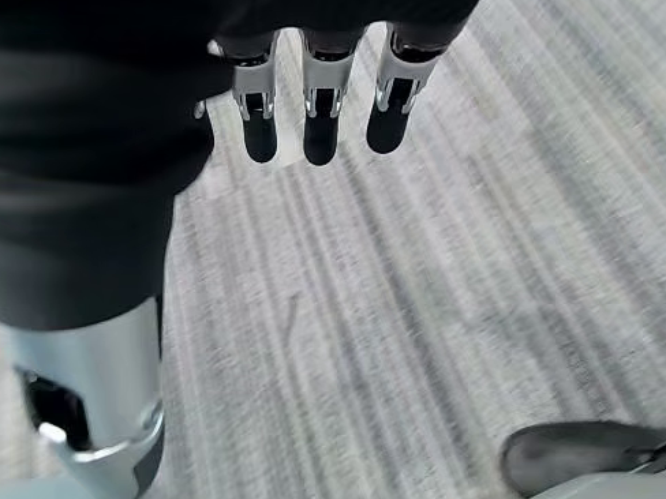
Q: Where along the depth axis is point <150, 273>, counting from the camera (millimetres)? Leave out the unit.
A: 67
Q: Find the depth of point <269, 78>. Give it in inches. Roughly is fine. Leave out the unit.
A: 6
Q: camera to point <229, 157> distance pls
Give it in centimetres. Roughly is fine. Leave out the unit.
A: 54
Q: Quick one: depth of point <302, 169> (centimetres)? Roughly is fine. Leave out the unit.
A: 51
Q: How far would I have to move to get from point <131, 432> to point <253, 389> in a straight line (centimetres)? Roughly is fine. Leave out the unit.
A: 38
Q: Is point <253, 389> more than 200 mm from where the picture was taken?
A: yes
